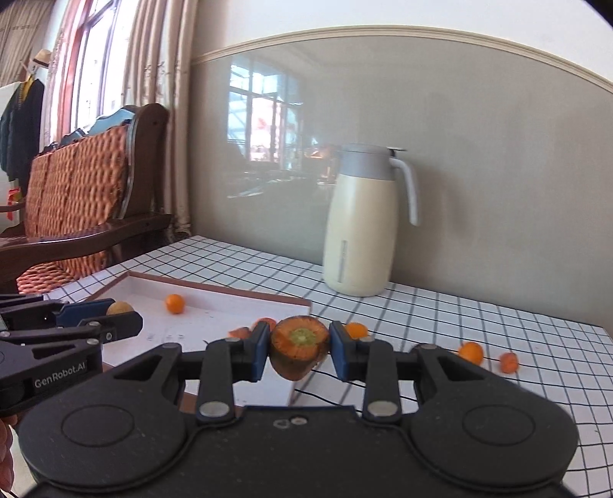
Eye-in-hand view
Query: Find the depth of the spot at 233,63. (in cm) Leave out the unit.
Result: 63.8
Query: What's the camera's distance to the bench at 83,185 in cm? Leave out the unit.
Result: 77.5
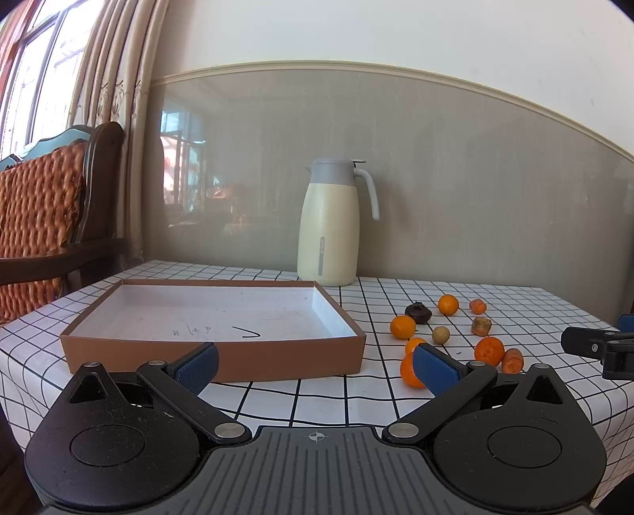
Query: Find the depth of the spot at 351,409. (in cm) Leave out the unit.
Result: 25.2
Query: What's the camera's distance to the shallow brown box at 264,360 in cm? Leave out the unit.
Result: 27.9
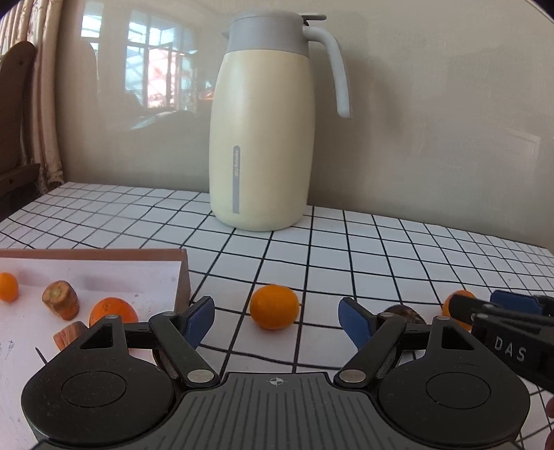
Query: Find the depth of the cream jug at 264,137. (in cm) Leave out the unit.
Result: 26.4
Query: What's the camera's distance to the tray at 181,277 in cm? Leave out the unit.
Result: 17.4
